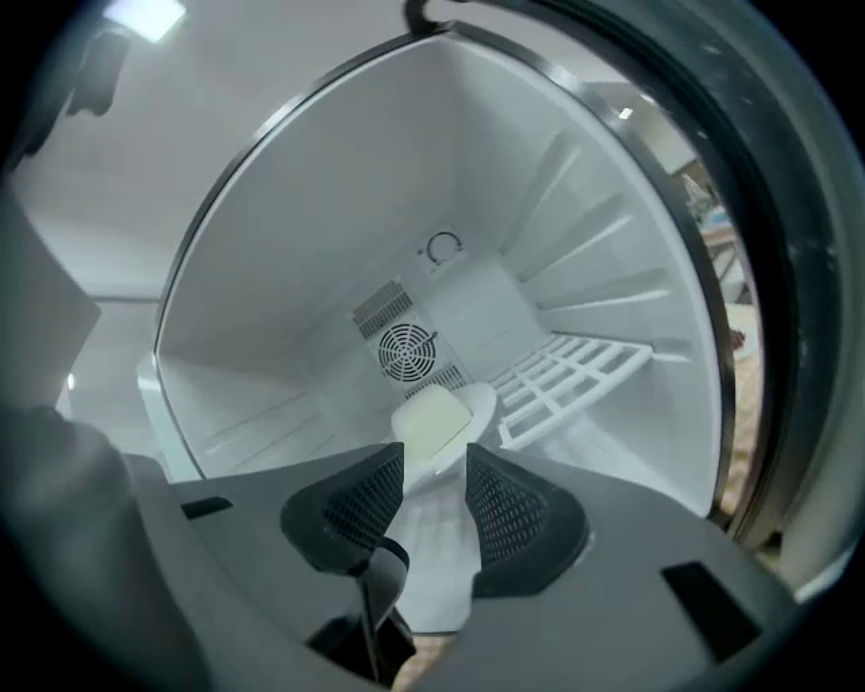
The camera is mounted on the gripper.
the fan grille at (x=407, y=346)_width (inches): 3
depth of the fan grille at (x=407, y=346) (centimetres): 28
